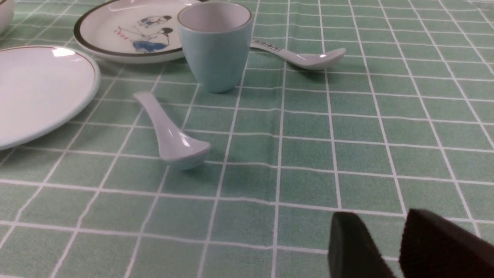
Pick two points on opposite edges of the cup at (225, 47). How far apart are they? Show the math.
Physical span ≈ 6.7 cm
Edge pixels: (182, 47), (249, 47)
Span in the image = 249 − 182 = 67 px
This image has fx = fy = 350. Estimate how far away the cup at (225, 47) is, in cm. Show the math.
Depth = focal length × physical span / span in the image = 350 × 6.7 / 67 = 35.0 cm
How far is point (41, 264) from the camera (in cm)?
23.9
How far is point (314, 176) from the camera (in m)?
0.298
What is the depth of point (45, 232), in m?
0.257
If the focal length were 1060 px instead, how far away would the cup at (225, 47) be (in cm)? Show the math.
Depth = focal length × physical span / span in the image = 1060 × 6.7 / 67 = 106.0 cm
